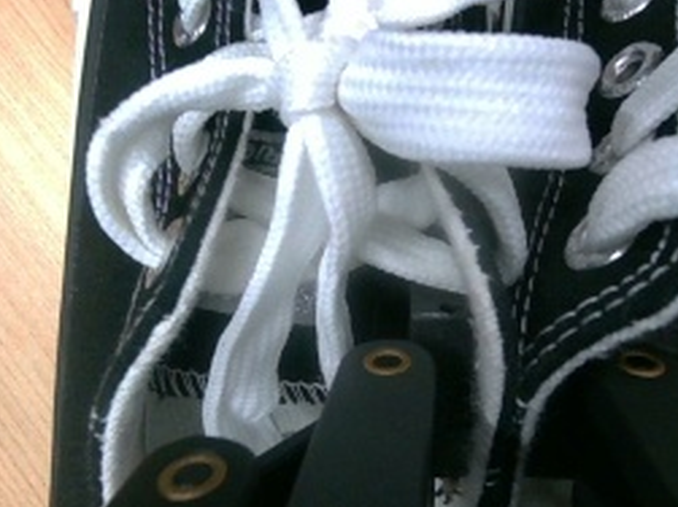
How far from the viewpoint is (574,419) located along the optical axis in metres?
0.076

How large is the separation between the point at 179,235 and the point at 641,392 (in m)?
0.069

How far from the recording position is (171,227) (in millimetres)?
97

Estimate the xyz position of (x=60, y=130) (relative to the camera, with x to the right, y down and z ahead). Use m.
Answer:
(-0.074, -0.033, 0.168)

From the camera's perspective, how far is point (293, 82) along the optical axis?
0.257ft

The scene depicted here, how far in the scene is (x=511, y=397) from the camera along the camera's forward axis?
7.6 cm

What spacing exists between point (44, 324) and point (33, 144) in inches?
1.92

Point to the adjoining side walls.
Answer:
[552,314]

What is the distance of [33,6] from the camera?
174 mm

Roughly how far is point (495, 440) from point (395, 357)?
0.017 metres

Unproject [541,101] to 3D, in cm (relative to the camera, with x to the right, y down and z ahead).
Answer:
(2.6, -1.9, 7.1)

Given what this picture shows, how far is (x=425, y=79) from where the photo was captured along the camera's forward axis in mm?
73

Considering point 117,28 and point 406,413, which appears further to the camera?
point 117,28

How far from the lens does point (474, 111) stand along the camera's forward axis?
0.072m

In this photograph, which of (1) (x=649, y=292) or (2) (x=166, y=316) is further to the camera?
(2) (x=166, y=316)

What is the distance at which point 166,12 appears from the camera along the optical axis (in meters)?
0.098

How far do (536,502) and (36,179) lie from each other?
5.87 inches

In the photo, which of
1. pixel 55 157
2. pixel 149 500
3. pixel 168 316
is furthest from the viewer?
pixel 55 157
